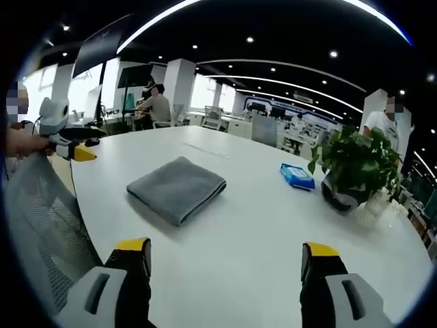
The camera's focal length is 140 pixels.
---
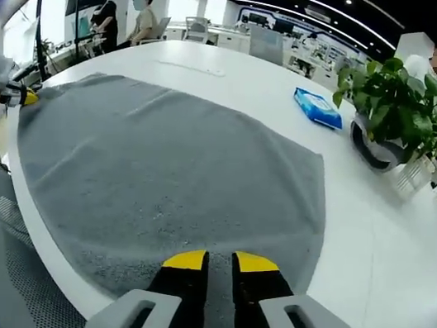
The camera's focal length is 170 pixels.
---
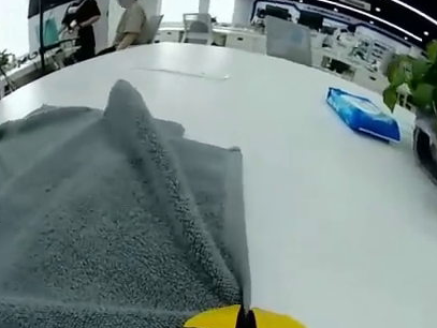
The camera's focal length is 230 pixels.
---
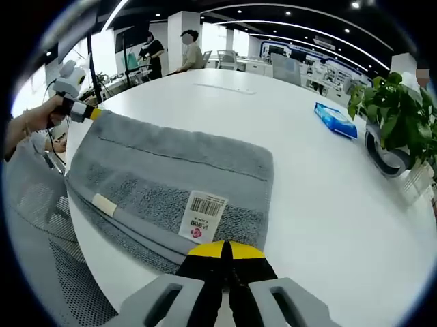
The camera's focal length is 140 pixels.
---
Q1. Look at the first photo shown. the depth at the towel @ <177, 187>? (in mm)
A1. 297 millimeters

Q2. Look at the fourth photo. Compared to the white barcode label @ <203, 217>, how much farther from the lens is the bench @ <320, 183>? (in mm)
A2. 52 millimeters

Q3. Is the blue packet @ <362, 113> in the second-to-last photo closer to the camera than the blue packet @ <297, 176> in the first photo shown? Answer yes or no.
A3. yes

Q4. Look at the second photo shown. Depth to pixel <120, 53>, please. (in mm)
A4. 631 millimeters

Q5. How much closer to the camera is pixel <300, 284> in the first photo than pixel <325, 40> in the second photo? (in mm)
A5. 3346 millimeters

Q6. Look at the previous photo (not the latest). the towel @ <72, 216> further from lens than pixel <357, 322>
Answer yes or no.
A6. yes

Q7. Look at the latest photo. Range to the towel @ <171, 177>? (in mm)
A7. 154 millimeters

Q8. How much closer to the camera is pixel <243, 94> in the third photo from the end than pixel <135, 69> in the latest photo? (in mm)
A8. 777 millimeters

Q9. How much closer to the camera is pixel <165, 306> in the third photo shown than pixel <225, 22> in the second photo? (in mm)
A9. 4237 millimeters

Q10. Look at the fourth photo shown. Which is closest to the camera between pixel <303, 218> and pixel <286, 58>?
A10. pixel <303, 218>

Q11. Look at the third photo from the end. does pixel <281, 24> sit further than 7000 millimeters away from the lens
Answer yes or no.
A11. no

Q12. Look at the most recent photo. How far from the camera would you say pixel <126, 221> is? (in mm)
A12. 114 millimeters

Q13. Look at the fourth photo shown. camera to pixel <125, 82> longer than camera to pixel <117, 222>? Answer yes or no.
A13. yes

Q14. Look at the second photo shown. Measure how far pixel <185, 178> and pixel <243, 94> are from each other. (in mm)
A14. 303 millimeters

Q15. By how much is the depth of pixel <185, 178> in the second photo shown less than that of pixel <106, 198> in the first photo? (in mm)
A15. 40 millimeters

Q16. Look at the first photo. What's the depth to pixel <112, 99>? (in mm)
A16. 2469 millimeters

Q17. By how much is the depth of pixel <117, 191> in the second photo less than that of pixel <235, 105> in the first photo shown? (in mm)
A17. 5078 millimeters

